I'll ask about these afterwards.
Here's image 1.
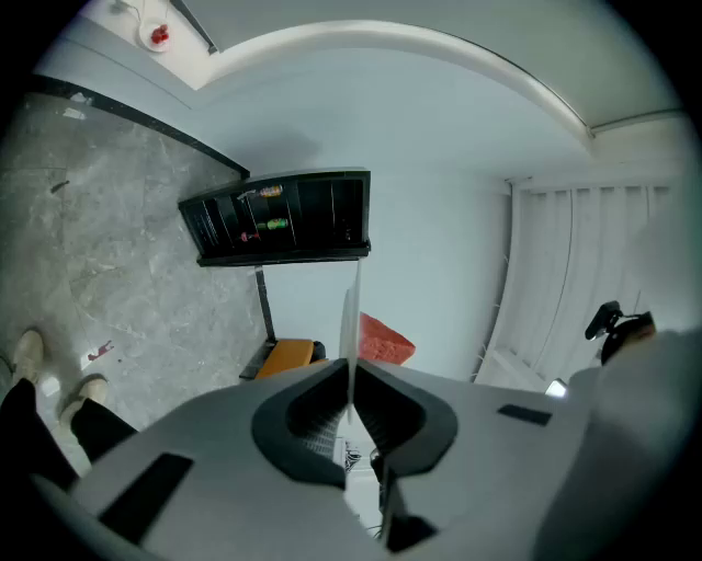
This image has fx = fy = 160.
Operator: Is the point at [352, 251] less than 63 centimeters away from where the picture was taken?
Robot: No
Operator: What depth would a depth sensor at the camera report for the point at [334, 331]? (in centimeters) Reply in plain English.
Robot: About 154 centimeters.
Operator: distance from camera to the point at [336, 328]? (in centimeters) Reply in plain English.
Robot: It's roughly 153 centimeters from the lens.
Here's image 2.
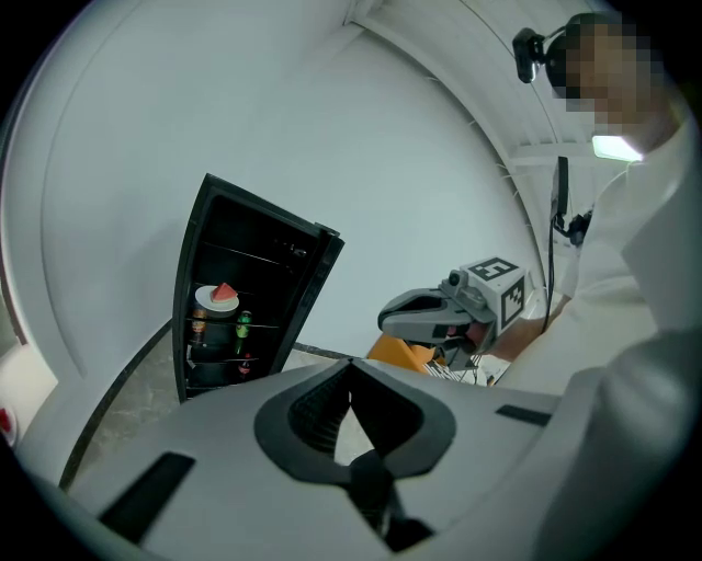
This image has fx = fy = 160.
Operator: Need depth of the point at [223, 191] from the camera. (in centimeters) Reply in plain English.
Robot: Roughly 28 centimeters.
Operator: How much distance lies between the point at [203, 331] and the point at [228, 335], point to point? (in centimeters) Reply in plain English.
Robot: About 11 centimeters.
